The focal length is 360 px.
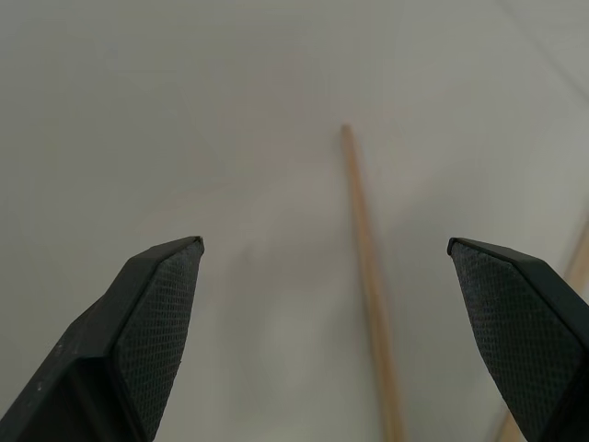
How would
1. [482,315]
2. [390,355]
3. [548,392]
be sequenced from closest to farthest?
[548,392], [482,315], [390,355]

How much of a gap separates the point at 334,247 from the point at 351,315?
0.093 ft

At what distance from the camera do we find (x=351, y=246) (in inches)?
6.03

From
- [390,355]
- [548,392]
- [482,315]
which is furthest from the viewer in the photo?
[390,355]

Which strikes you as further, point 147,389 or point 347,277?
point 347,277

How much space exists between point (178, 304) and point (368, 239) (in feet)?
0.305

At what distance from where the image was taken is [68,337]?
0.060 metres

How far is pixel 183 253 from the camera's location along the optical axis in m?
0.088

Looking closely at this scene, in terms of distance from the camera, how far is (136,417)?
63mm

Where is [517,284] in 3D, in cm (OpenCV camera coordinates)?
(4.4, 1.3, 7.2)

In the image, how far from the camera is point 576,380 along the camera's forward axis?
60 millimetres

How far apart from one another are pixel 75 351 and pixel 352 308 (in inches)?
4.20

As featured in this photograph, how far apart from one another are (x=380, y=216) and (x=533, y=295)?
3.69 inches

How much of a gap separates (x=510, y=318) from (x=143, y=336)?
0.238 feet

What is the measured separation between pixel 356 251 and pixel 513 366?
83 millimetres

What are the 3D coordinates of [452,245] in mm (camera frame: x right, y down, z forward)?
(44, 7, 101)

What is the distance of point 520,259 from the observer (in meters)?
0.076

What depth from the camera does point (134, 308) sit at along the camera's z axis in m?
0.063

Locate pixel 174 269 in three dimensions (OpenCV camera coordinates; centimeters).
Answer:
(-2.7, 1.1, 8.1)

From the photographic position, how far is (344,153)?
16.6 cm

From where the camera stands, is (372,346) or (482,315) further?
(372,346)

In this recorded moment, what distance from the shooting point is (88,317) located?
6.2 centimetres

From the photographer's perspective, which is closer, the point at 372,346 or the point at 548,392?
the point at 548,392
